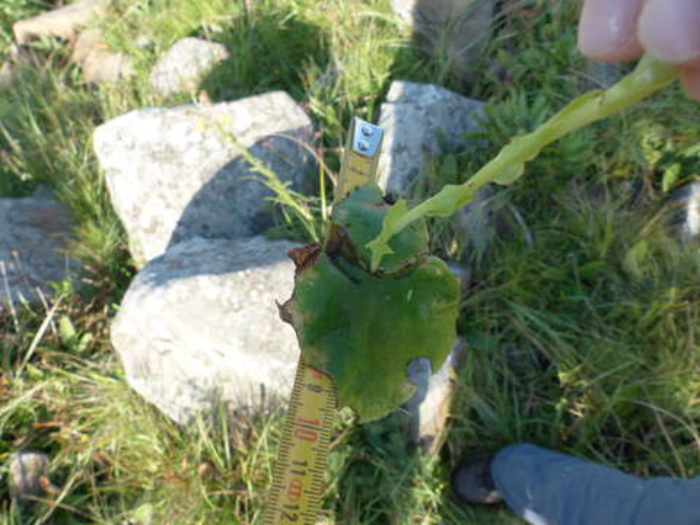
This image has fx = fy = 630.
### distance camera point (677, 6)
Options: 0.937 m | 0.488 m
0.488 m

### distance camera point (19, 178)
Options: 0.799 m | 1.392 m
1.392 m

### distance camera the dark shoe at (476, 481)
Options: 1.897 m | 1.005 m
1.005 m

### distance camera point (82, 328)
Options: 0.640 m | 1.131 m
1.131 m

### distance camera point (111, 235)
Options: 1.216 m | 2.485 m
1.216 m

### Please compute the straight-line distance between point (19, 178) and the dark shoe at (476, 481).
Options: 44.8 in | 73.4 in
44.8 in

